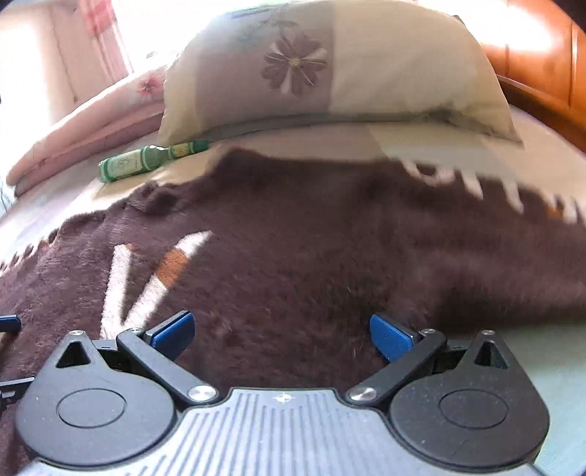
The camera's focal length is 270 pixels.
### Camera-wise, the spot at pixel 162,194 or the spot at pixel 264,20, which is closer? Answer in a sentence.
I'd say the spot at pixel 162,194.

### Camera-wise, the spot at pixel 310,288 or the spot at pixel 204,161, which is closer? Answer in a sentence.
I'd say the spot at pixel 310,288.

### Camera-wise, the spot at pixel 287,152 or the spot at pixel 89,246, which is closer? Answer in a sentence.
I'd say the spot at pixel 89,246.

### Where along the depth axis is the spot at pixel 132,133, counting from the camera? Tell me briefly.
About 67.5 centimeters from the camera.

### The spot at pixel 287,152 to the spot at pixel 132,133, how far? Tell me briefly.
Roughly 60.7 centimeters in a straight line.

